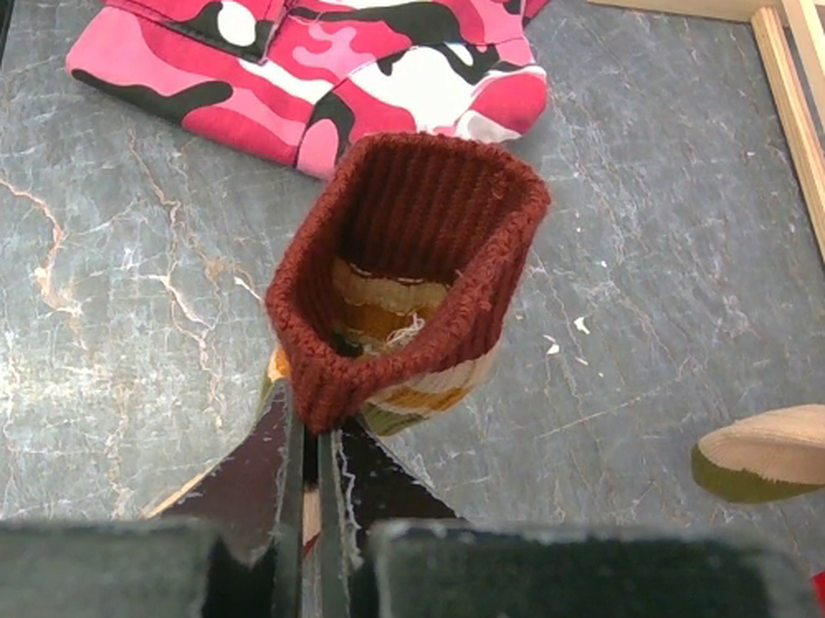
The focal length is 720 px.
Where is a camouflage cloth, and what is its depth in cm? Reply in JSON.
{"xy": [303, 32], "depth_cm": 42.8}
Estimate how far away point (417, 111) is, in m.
0.417
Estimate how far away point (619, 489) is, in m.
0.384
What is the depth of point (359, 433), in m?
0.109
